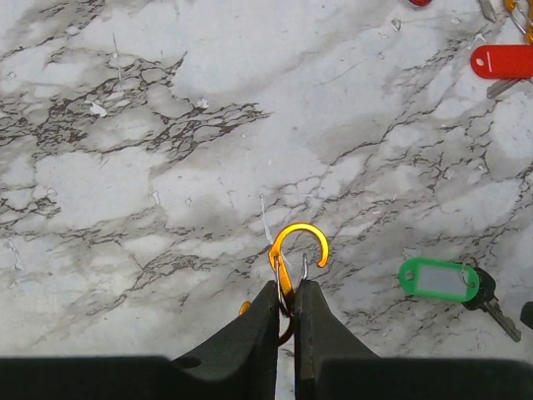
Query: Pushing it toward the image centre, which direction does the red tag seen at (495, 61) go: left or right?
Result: left
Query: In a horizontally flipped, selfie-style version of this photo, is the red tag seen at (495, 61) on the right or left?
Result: left
